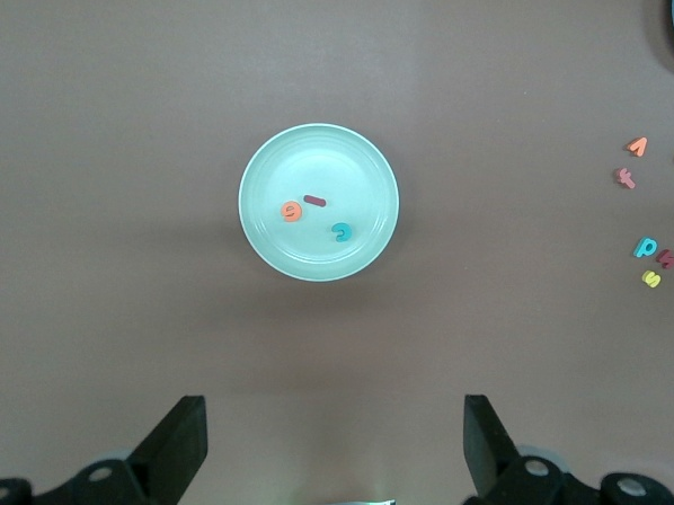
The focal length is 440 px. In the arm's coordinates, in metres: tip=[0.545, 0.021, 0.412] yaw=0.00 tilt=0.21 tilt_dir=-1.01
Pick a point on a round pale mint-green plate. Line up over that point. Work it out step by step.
Round pale mint-green plate: at (324, 161)
Where the gripper would land: (319, 204)
Gap right in the image ≈ 0.009 m
Gap up in the image ≈ 0.054 m
Image right, in the arm's axes = (cos(yaw), sin(yaw)) = (cos(0.00), sin(0.00)) = (1.000, 0.000)
Image up, in the arm's axes = (-sin(yaw), cos(yaw)) = (0.000, 1.000)
Move = gap right × image right + gap up × image up = 0.009 × (1.000, 0.000) + 0.054 × (0.000, 1.000) = (0.009, 0.054) m
New position = tip + move = (0.545, 0.021) + (0.009, 0.054) = (0.554, 0.075) m
Distance to move = √(0.009² + 0.054²) = 0.055 m
Lined up before moving (within 0.02 m)? 0.055 ≥ 0.02, so no
